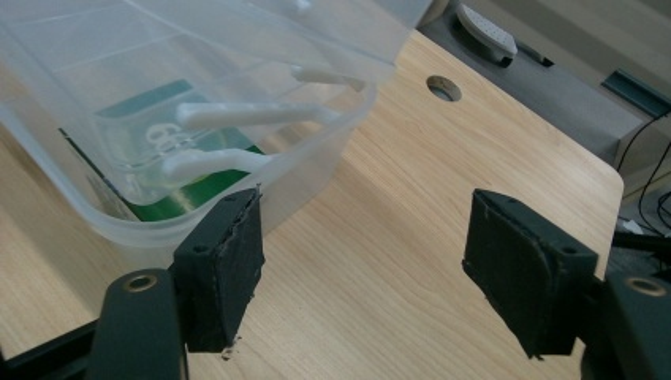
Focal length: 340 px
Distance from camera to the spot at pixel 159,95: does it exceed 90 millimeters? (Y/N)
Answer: Y
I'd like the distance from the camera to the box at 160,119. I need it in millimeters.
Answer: About 196 millimeters from the camera.
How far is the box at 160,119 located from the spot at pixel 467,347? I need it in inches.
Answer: Somewhere around 10.2 inches.
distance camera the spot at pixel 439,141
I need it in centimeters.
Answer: 37.3 centimeters.
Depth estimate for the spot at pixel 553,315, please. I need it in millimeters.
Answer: Around 68 millimeters.
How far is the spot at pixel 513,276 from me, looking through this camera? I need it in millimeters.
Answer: Maybe 79 millimeters.
